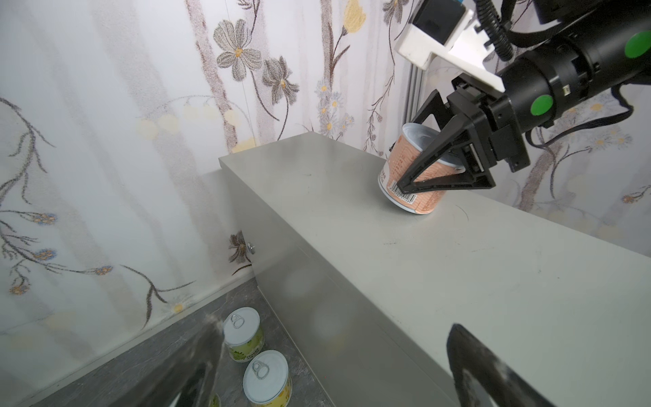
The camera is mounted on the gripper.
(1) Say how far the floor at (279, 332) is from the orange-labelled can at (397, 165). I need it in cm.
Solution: About 45.0 cm.
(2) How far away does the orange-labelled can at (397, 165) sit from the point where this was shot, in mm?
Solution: About 240 mm.
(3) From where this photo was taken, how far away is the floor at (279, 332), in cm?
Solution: About 50.7 cm.
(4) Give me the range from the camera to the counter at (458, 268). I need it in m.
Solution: About 0.192 m.
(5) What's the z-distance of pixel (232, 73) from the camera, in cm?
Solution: About 47.2 cm.
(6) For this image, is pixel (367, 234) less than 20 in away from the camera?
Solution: Yes.
